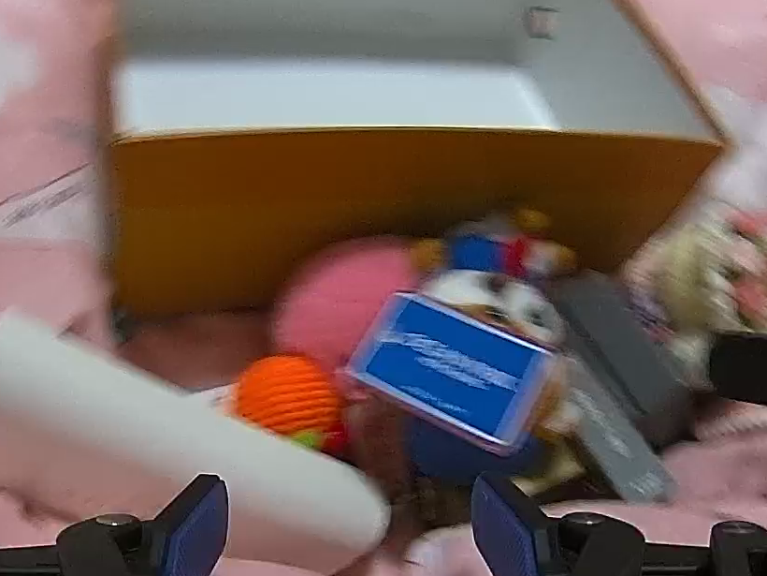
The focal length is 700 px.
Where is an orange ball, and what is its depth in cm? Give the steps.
Pixel: (291, 391)
Edges: (239, 375), (343, 416)
Span in the image = √((343 − 239)² + (416 − 375)²) = 112 px
Actual span ≈ 4.5 cm
Distance = focal length × actual span ÷ span in the image = 700 × 4.5 ÷ 112 = 28.1 cm
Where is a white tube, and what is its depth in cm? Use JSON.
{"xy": [155, 448], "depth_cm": 21.4}
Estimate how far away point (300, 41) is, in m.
0.448
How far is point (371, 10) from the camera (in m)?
0.439
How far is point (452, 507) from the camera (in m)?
0.257
